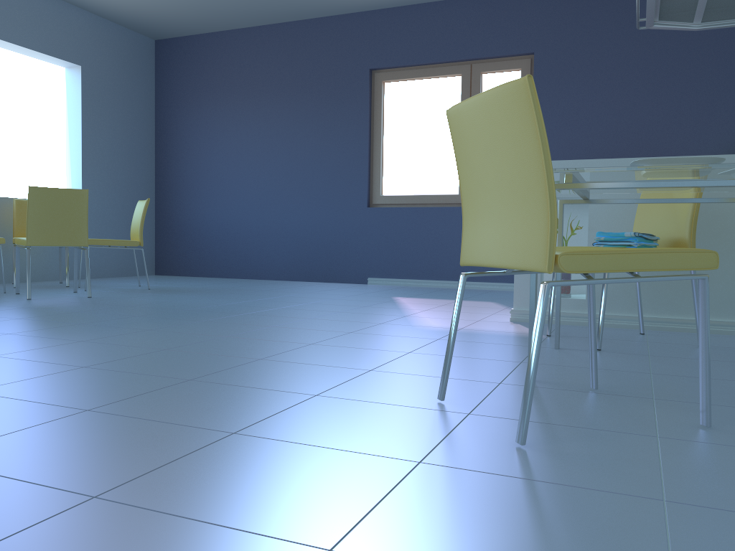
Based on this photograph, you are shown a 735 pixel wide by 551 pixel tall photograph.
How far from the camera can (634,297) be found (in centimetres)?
299

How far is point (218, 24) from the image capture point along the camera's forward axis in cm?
622

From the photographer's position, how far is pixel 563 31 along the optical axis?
16.9 ft

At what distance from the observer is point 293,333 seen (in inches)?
105

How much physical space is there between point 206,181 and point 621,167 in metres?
5.49

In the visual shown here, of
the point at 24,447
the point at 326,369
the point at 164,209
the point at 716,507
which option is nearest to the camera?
the point at 716,507

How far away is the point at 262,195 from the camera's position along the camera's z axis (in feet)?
20.7

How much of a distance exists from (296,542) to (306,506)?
0.35ft

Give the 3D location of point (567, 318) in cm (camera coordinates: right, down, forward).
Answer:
(97, 21, 310)

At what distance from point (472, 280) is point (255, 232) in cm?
225

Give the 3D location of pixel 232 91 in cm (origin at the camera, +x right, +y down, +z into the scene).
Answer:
(-135, -185, 640)

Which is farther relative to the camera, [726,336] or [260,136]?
[260,136]

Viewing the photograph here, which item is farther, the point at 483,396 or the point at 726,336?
the point at 726,336

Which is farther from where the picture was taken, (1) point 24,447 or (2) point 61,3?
(2) point 61,3

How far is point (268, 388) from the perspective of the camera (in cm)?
166

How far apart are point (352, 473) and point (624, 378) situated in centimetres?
112

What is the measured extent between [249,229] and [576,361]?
472cm

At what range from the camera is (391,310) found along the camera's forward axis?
3654mm

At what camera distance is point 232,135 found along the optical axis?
6.43m

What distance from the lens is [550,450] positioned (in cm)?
119

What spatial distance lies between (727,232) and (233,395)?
7.72ft

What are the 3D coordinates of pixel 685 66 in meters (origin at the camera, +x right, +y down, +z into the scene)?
(2.40, -1.58, 4.82)

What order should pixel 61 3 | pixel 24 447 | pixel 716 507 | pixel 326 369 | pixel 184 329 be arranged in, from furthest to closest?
pixel 61 3 > pixel 184 329 > pixel 326 369 > pixel 24 447 > pixel 716 507
